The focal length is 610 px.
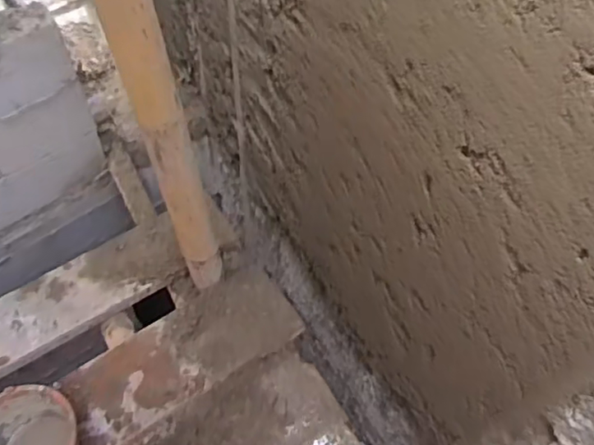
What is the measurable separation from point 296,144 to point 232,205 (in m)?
0.85

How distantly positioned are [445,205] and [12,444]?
1036 millimetres

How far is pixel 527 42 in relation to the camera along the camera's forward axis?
0.70 metres

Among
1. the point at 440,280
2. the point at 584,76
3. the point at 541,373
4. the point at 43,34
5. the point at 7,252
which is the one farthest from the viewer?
the point at 7,252

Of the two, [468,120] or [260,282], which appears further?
[260,282]

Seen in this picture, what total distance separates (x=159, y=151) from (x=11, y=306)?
26.87 inches

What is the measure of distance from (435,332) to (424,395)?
262 mm

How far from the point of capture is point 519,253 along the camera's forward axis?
0.89 metres

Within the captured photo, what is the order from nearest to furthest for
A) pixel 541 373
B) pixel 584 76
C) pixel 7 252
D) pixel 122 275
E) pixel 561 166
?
pixel 584 76 < pixel 561 166 < pixel 541 373 < pixel 122 275 < pixel 7 252

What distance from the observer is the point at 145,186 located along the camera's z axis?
1.82 metres

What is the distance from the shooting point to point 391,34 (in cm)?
91.8

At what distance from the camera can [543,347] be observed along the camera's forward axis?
93.6 cm

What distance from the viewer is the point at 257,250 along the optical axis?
2.23m

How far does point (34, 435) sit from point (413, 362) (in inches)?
33.88

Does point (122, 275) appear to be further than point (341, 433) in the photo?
Yes

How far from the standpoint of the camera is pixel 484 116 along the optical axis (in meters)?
0.82

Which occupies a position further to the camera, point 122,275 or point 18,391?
point 122,275

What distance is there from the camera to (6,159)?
161.4 cm

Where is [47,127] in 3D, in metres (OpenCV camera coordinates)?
(-0.683, -0.259, 1.642)

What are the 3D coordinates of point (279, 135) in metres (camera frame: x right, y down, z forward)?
(-0.044, -0.212, 1.489)

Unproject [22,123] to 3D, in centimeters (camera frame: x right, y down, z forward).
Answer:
(-72.3, -26.1, 157.9)

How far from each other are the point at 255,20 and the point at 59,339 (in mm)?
913

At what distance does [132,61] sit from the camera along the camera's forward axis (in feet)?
3.00
